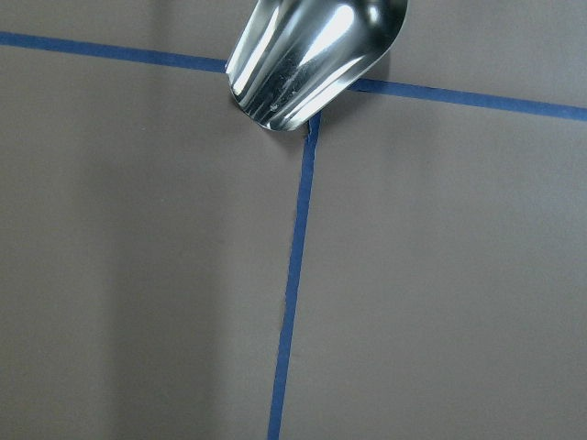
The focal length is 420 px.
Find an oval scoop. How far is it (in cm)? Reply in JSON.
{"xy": [303, 49], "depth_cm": 31.0}
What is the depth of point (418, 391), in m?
0.356
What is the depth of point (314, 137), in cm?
33.7
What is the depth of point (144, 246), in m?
0.341
